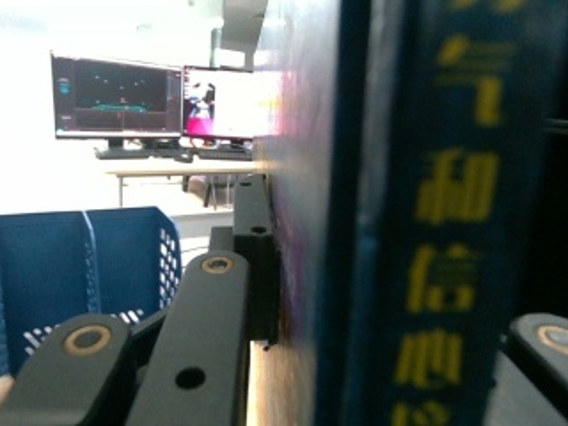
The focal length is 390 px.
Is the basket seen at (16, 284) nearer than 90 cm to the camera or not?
Yes
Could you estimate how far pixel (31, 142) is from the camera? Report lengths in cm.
183.5 cm
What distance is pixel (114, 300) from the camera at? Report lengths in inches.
17.8 in
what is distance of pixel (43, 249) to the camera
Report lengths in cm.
39.1 cm
